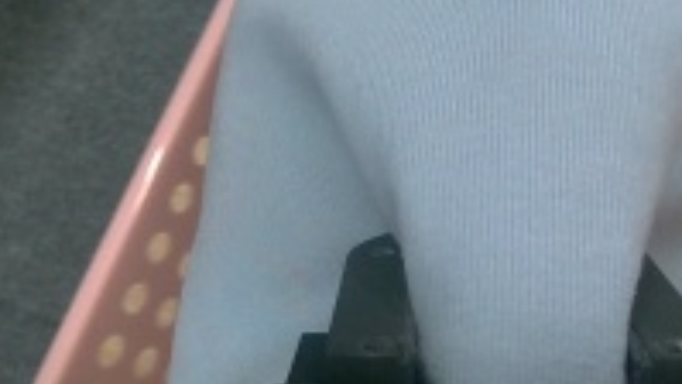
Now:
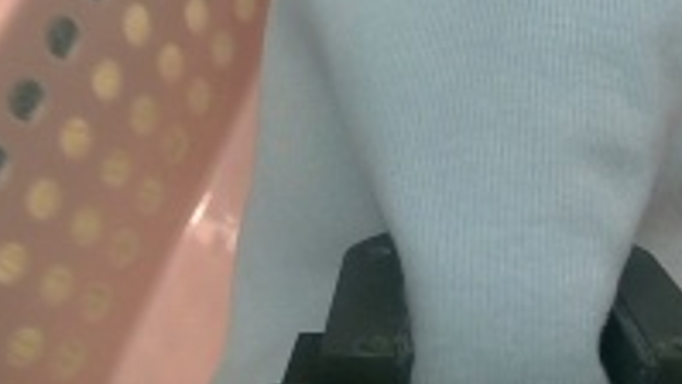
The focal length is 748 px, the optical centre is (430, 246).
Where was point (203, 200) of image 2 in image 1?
hidden
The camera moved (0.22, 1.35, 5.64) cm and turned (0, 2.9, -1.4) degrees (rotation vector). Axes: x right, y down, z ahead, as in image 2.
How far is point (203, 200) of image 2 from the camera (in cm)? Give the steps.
Same point in image 1: hidden, so can't triangulate
Estimated depth ≈ 21.0 cm
